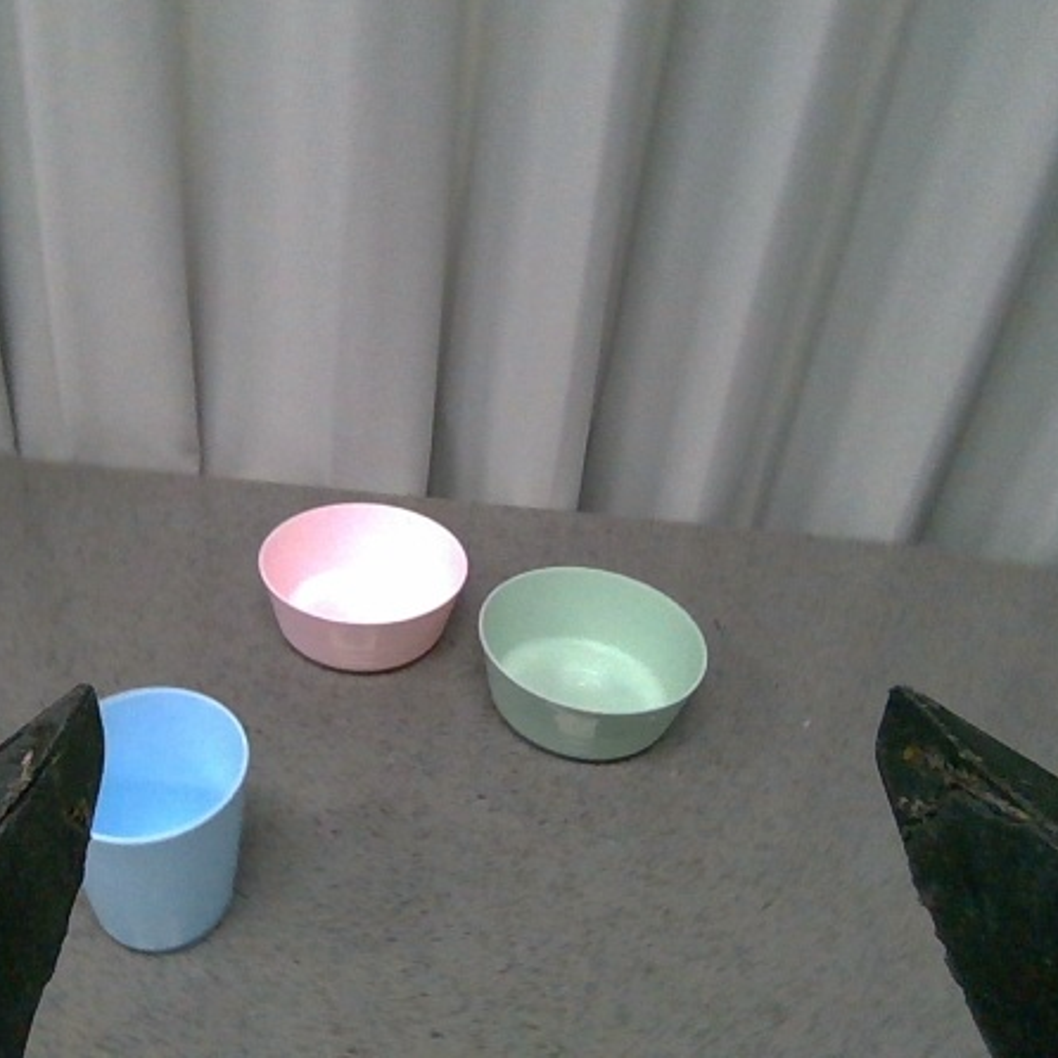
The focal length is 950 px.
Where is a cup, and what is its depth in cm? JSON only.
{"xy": [164, 843], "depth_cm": 33.2}
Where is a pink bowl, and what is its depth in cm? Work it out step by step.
Location: (364, 577)
Opposite edges: (266, 587), (461, 587)
Size in pixels = 461 - 266 = 195 px
Physical size ≈ 11.4 cm
Depth = focal length · physical size / size in pixels = 950 · 11.4 / 195 = 55.5 cm
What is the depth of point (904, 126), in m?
0.59
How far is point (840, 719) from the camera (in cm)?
52.1
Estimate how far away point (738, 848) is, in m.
0.44
